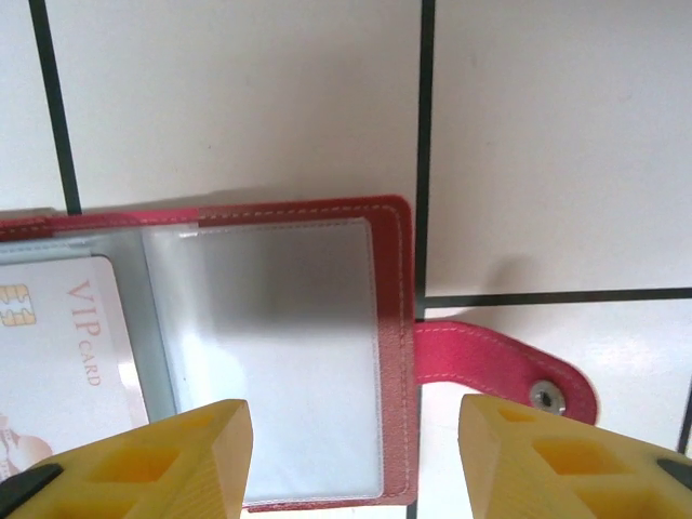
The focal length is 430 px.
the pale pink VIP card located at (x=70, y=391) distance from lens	125 mm
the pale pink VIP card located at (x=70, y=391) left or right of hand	left
